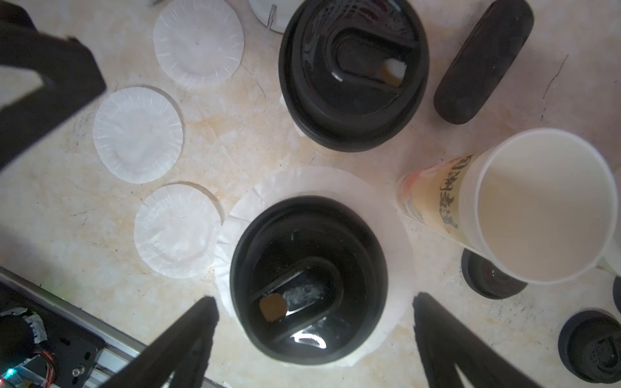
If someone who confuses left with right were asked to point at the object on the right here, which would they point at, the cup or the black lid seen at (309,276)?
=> the black lid
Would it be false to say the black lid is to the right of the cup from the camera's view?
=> yes
